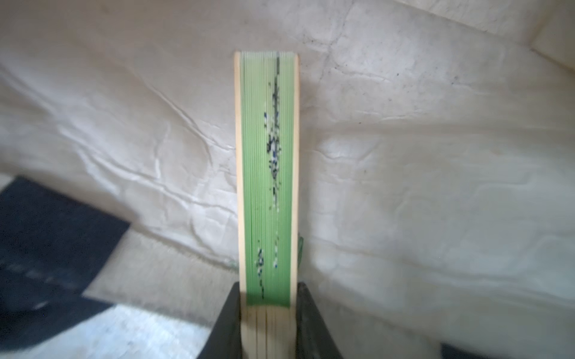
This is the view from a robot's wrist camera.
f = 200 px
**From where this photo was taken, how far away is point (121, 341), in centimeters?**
9.7 centimeters

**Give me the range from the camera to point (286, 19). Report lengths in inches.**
5.4 inches

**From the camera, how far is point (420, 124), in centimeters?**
13.2 centimeters

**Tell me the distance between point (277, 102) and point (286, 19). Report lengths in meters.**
0.093 meters

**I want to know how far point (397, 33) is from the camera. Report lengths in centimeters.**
14.1 centimeters

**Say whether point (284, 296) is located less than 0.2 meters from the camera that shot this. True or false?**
True

